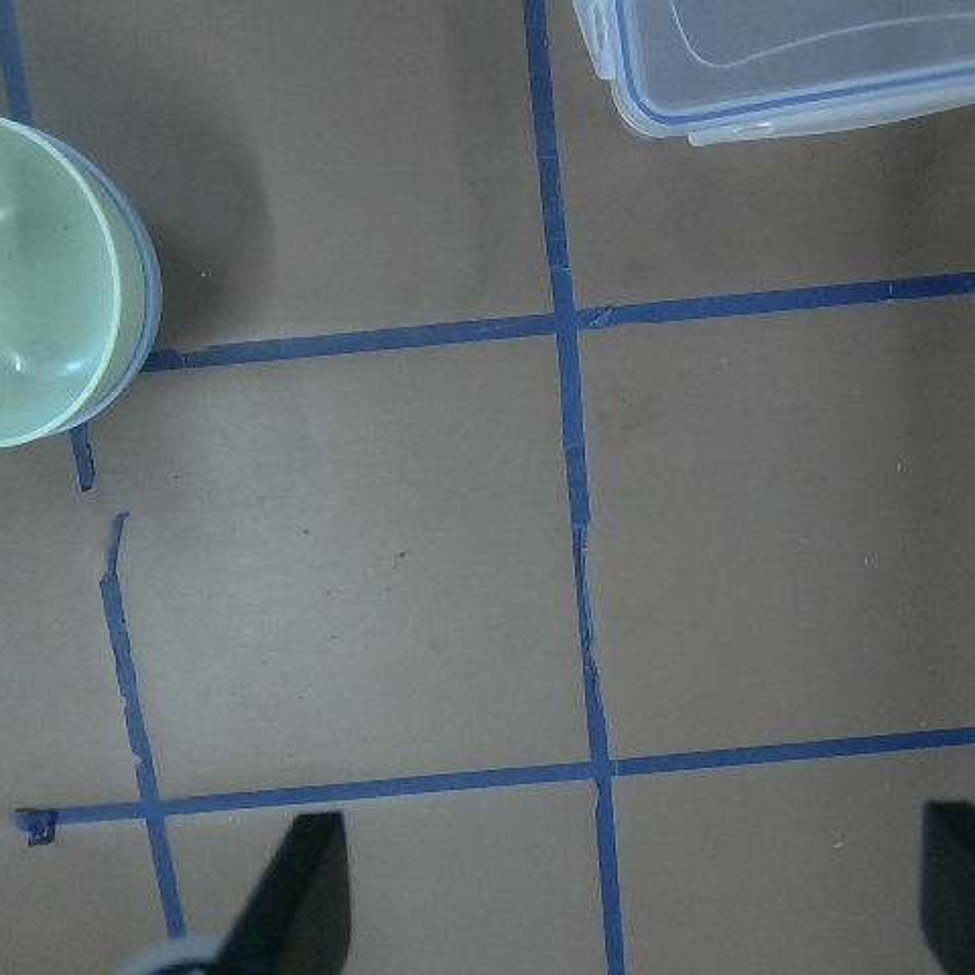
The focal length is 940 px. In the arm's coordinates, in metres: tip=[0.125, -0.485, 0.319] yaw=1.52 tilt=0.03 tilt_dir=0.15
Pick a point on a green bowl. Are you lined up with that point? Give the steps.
Green bowl: pixel (29, 289)
Going straight down, the gripper lands at: (579, 509)
Gap right in the image ≈ -0.260 m
Gap up in the image ≈ 0.116 m
Image right, in the arm's axes = (cos(yaw), sin(yaw)) = (cos(1.52), sin(1.52)) = (0.051, 0.999)
Image up, in the arm's axes = (-sin(yaw), cos(yaw)) = (-0.999, 0.051)
Move = gap right · image right + gap up · image up = -0.260 · (0.051, 0.999) + 0.116 · (-0.999, 0.051) = (-0.129, -0.254) m
Target = tip + move = (0.125, -0.485) + (-0.129, -0.254) = (-0.004, -0.739) m
Distance to move = √((-0.129)² + (-0.254)²) = 0.285 m
Lined up (within 0.02 m)? 0.285 ≥ 0.02, so no
